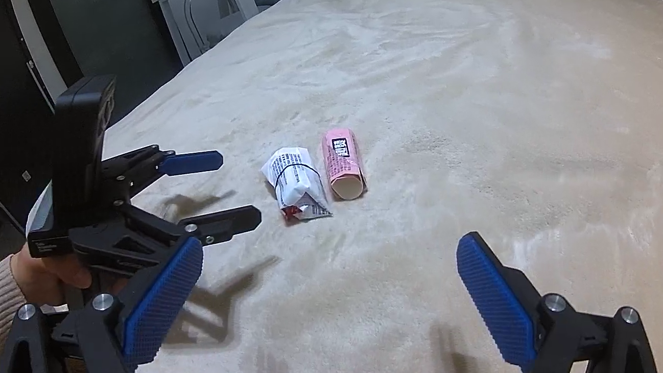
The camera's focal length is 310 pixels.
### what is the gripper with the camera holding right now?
nothing, its jaws are empty

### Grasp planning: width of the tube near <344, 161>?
It's about 3.1 centimeters across.

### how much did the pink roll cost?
can't tell from the photo

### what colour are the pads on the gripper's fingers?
the pads on the gripper's fingers are blue.

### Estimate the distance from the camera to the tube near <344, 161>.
Around 25.9 centimeters.

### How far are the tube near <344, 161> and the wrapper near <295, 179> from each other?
Approximately 4.4 centimeters.

